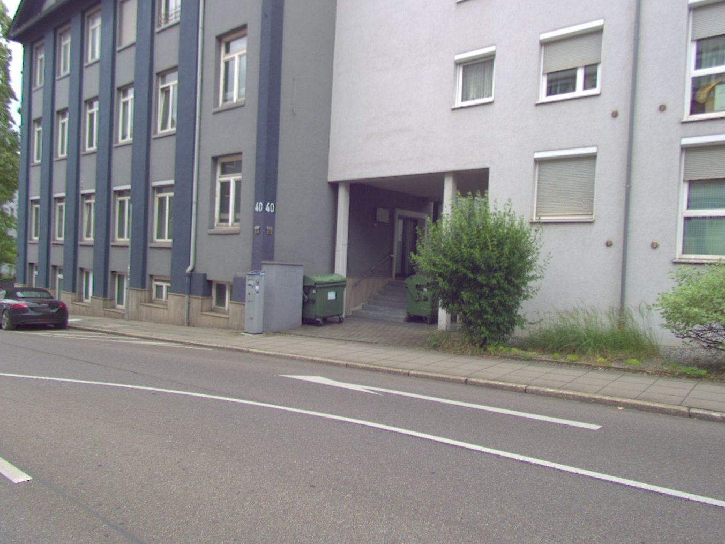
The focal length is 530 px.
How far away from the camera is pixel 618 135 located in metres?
11.6

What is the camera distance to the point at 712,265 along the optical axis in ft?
34.5

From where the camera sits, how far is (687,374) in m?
8.53

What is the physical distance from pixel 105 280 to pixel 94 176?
14.5ft

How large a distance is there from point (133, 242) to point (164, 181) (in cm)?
271

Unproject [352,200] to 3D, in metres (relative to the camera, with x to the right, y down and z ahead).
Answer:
(-0.34, -2.33, 18.02)

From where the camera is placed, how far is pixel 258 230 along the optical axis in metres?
14.9

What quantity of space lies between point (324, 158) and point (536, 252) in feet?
26.9

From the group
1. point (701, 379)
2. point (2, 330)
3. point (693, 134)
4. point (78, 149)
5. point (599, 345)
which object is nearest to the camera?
point (701, 379)

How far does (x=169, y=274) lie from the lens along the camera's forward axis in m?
18.2

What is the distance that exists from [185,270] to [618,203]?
41.8 ft

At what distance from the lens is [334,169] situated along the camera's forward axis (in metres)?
16.8

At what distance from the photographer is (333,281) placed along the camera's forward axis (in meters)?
15.5

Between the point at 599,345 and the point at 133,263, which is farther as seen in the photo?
the point at 133,263

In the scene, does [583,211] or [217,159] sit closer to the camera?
[583,211]

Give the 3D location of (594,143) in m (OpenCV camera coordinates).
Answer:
(5.08, -2.73, 11.90)

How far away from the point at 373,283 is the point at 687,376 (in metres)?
11.4

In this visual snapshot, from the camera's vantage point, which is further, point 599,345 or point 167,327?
point 167,327

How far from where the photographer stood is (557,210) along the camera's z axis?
41.3 feet

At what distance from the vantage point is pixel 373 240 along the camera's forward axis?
19.0 metres

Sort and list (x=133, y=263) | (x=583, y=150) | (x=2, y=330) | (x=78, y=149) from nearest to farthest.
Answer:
(x=583, y=150) < (x=2, y=330) < (x=133, y=263) < (x=78, y=149)

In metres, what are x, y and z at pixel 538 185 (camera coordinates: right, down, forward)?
(4.17, -2.00, 12.84)

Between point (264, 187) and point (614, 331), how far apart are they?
9.41 m
